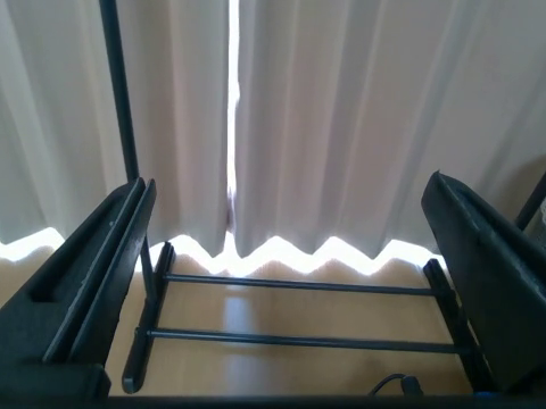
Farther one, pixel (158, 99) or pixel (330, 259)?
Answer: pixel (330, 259)
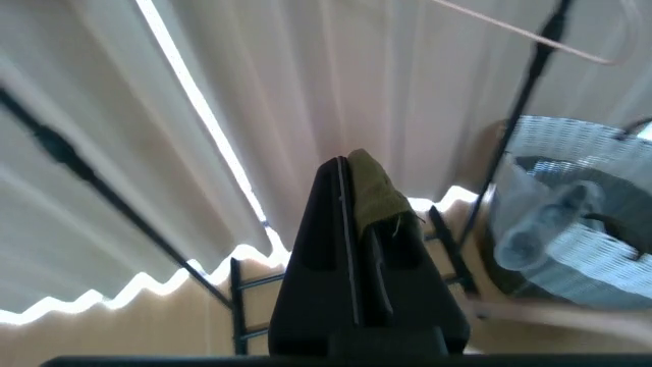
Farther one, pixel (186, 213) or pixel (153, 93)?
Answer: pixel (186, 213)
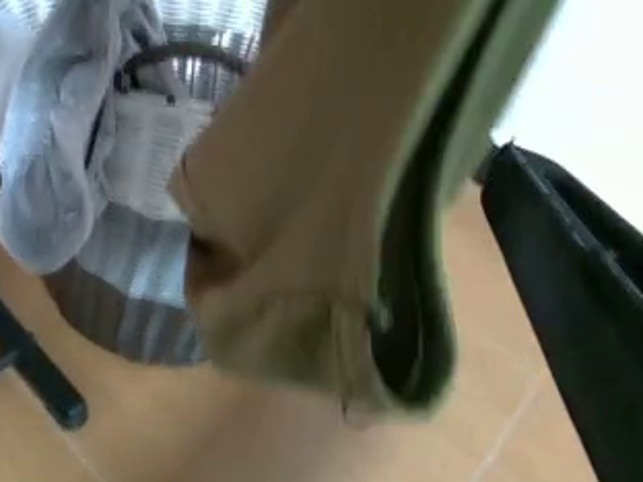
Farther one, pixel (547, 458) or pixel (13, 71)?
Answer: pixel (547, 458)
